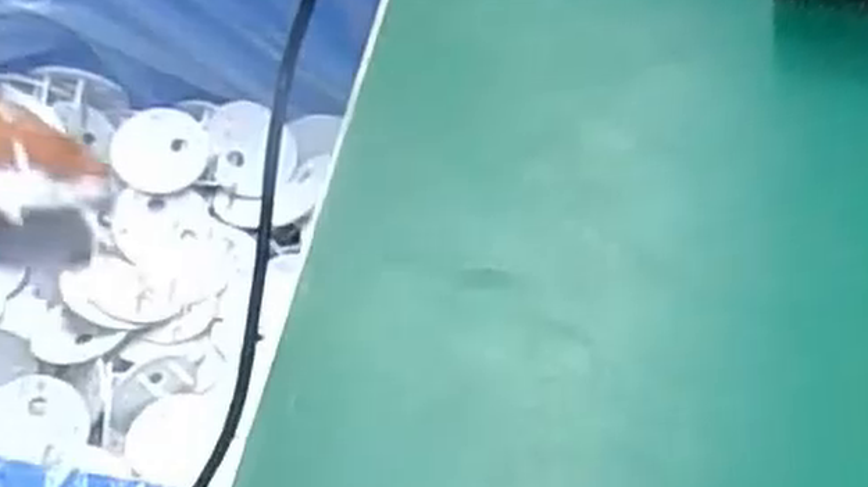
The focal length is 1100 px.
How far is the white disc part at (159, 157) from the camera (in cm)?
75.7
